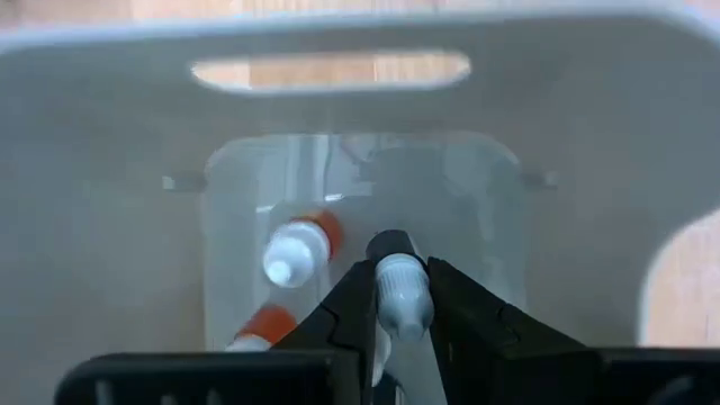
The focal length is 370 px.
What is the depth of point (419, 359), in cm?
13.6
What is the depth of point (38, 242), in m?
0.150
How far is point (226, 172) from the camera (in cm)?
13.8
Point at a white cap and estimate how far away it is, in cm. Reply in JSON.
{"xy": [296, 257], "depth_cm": 10.2}
